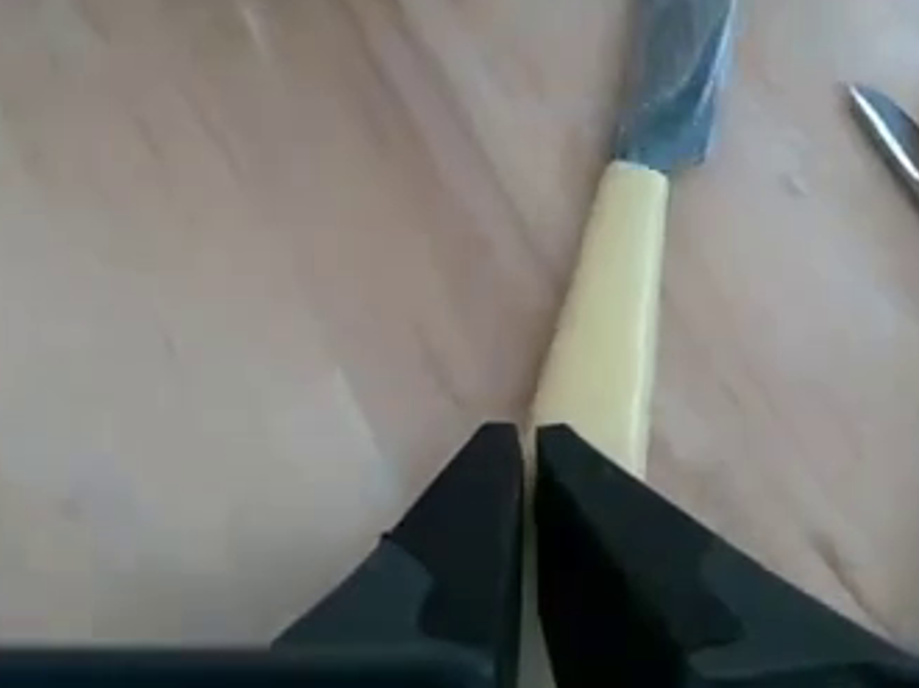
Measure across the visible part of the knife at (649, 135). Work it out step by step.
Real size ≈ 1.5 cm
Opposite edges: (615, 128), (708, 148)
Size in the image = √((708 − 615)² + (148 − 128)²) = 95 px
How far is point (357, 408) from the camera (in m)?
0.11
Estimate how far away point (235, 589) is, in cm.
10.4
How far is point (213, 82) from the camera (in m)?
0.12
